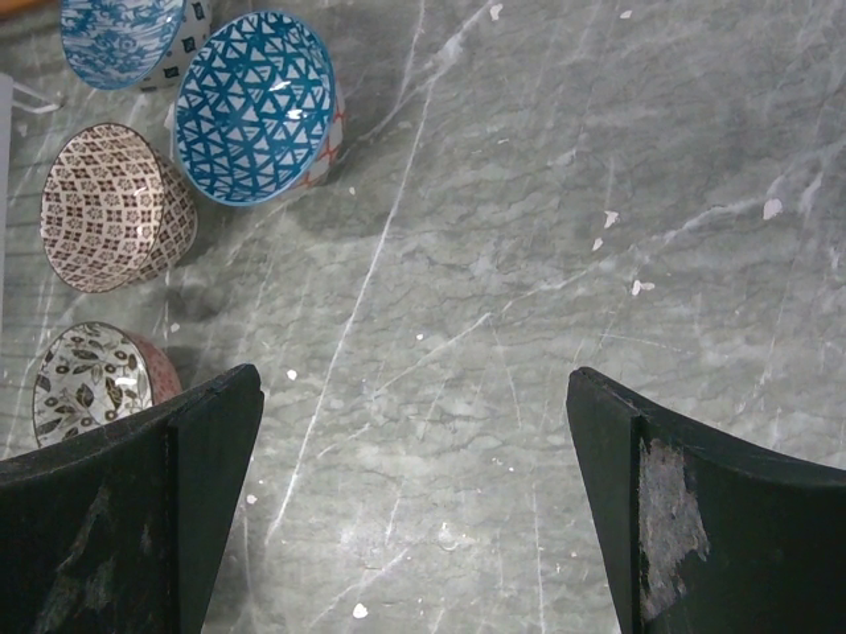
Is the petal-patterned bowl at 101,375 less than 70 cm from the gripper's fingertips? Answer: yes
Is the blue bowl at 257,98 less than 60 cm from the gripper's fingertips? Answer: yes
